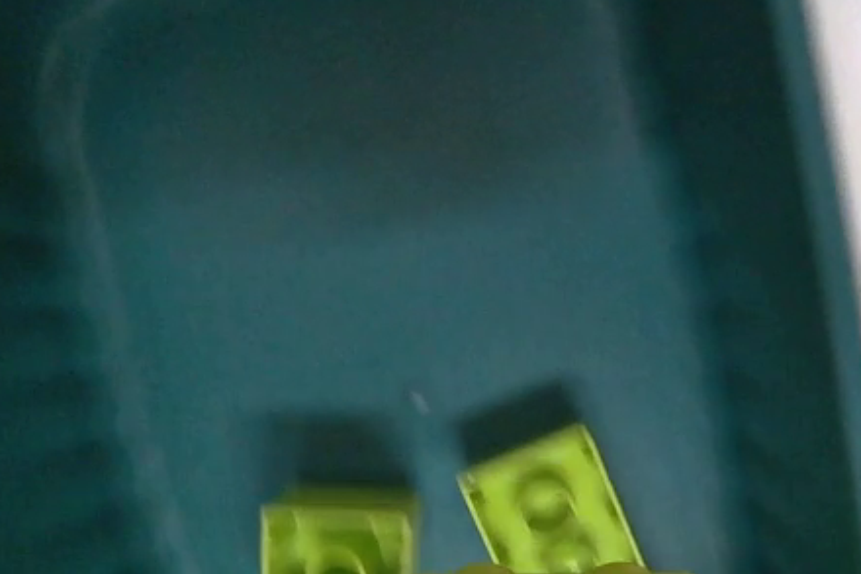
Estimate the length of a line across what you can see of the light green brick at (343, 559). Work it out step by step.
True span ~ 3.2 cm
Opposite edges: (263, 559), (413, 559)
Span in the image = 413 - 263 = 150 px
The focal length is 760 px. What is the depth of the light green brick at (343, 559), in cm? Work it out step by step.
Depth = focal length * true span / span in the image = 760 * 3.2 / 150 = 16.2 cm
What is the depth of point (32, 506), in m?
0.149
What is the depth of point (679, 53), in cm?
15.9
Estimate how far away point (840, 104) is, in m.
0.116
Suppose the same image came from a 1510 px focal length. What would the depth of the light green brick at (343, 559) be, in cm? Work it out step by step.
Depth = focal length * true span / span in the image = 1510 * 3.2 / 150 = 32.2 cm
